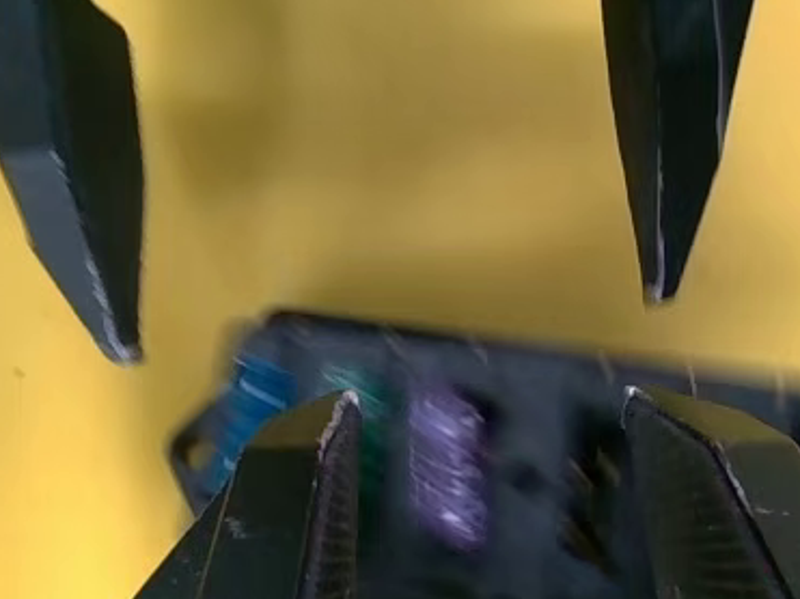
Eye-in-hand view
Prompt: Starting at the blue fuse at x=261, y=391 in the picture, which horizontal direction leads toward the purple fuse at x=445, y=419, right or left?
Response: right

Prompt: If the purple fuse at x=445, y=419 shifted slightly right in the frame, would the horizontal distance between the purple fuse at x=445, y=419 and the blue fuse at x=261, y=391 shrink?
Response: no

